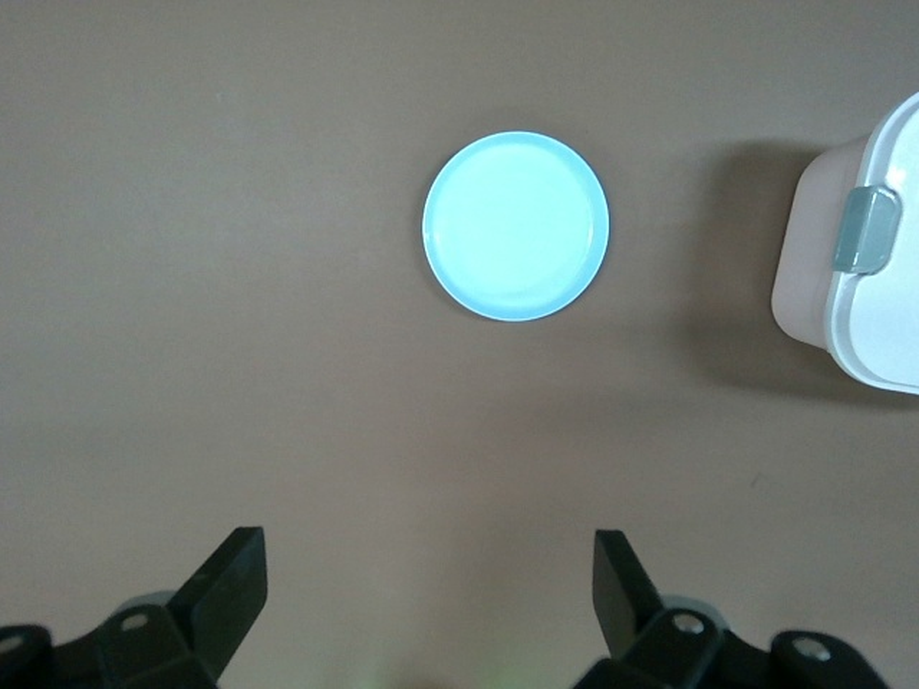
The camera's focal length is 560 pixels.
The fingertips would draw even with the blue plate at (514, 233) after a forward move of 0.419 meters.
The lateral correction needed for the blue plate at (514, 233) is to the right.
